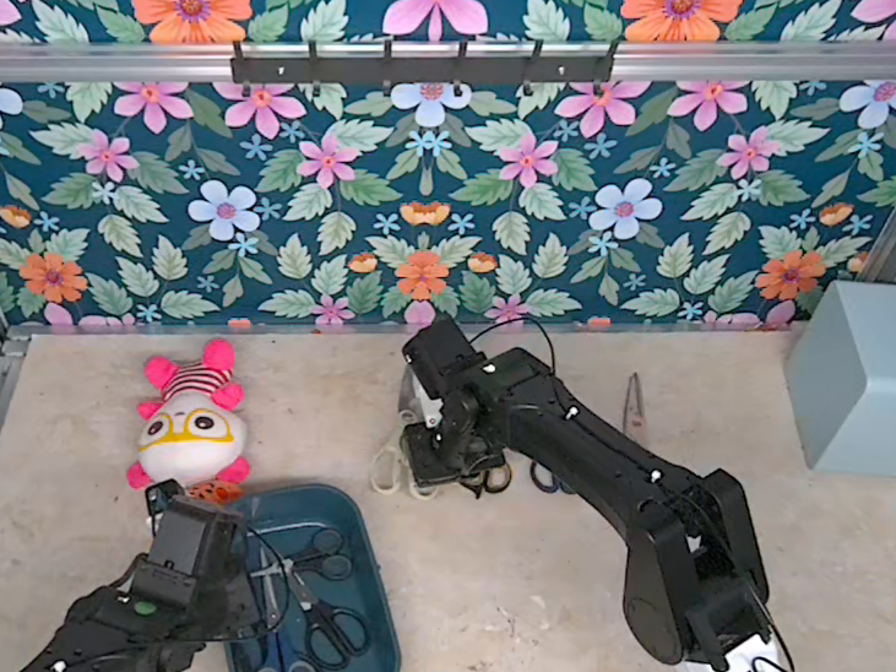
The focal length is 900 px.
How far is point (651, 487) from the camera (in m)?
0.669
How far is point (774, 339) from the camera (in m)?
1.238
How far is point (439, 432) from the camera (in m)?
0.915
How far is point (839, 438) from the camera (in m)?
1.020
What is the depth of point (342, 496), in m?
0.961
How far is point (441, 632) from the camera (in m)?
0.954
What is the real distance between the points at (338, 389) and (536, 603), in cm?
38.1
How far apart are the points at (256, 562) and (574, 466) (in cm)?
39.9
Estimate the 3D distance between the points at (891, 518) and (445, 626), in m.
0.544
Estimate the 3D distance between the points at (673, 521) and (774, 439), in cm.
56.3
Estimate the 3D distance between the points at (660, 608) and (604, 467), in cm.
11.3
